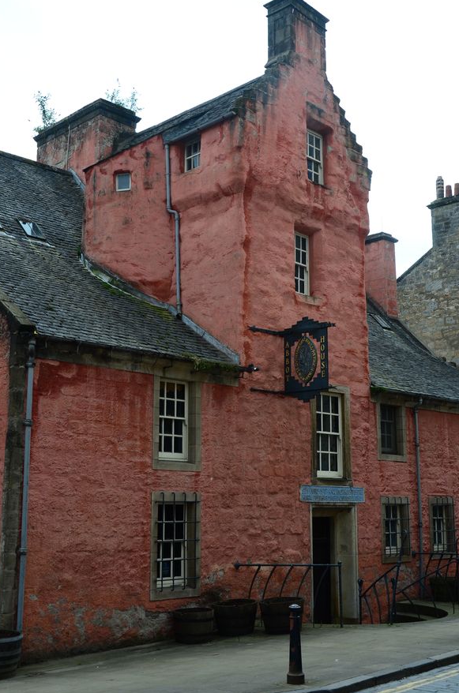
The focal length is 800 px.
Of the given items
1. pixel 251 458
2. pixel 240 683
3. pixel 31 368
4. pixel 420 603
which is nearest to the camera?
pixel 240 683

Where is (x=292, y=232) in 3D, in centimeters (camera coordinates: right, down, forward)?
(137, -247, 1724)

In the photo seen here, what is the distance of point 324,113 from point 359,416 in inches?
277

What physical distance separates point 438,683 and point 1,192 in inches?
546

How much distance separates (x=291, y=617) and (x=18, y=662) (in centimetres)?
422

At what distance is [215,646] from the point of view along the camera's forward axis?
12.9m

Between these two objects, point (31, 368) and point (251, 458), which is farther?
point (251, 458)

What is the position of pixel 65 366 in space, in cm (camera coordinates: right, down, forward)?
(-262, 32, 1282)

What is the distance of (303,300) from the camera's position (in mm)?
17174

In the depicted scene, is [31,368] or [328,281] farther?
[328,281]

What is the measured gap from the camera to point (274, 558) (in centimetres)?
1546

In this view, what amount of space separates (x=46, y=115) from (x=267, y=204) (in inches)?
595

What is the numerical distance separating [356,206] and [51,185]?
799cm

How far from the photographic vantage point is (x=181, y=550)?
560 inches

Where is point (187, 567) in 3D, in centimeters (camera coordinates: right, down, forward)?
(-74, 392, 1418)

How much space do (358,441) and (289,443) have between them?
7.62ft

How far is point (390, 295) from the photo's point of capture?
89.9 feet

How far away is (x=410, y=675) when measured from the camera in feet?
32.8

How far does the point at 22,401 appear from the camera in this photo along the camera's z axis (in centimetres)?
1216

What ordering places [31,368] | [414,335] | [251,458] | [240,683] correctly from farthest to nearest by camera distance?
[414,335] > [251,458] > [31,368] > [240,683]

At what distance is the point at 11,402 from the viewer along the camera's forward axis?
12080 millimetres

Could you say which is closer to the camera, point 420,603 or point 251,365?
point 251,365

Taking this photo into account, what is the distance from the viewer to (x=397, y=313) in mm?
28002
